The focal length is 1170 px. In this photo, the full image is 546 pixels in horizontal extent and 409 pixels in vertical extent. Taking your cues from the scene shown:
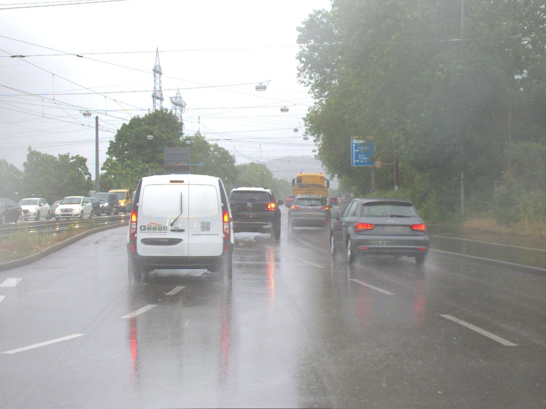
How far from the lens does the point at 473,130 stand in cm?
4411

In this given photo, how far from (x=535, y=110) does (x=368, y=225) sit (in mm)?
21720

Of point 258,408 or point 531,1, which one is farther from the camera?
point 531,1

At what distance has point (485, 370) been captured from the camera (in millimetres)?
10222

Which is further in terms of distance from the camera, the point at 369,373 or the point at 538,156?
the point at 538,156

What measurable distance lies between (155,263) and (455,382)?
942cm

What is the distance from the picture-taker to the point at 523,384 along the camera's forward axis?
956cm

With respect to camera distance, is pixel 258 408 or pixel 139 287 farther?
pixel 139 287

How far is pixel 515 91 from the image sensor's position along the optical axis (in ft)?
139

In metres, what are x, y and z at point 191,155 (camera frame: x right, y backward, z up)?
(-1.29, -18.50, 0.76)

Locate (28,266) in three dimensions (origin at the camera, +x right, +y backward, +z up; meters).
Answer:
(-4.64, -22.14, -1.16)

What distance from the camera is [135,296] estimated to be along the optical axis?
18.5 m

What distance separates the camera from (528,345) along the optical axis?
38.7ft

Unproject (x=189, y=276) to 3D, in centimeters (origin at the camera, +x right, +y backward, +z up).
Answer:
(-132, -1853, -114)

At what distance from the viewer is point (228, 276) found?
1848cm

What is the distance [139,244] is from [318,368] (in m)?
8.65

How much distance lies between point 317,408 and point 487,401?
4.31ft

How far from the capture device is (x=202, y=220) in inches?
729

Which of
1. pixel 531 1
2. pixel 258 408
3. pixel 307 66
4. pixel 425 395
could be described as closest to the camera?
pixel 258 408

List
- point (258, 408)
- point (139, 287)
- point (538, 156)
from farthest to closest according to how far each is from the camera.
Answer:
point (538, 156) → point (139, 287) → point (258, 408)

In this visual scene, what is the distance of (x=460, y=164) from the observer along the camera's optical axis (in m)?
48.9

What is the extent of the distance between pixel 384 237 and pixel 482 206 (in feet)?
69.9

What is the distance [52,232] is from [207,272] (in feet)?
38.9
